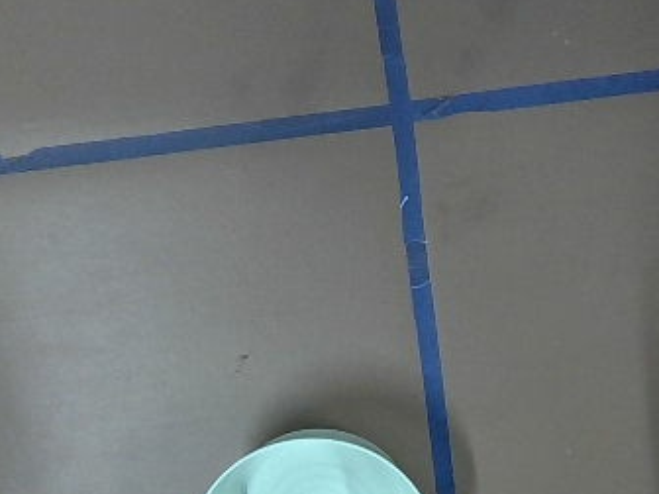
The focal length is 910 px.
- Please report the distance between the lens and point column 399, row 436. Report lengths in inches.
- Approximately 18.3 inches.
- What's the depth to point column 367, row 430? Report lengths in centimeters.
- Approximately 46.5 centimeters.
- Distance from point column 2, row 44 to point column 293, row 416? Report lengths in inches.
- Approximately 8.7 inches.
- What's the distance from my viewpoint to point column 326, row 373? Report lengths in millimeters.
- Approximately 461 millimeters.
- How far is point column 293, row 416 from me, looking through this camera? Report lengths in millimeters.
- Approximately 466 millimeters.
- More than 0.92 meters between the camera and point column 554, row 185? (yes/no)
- No.
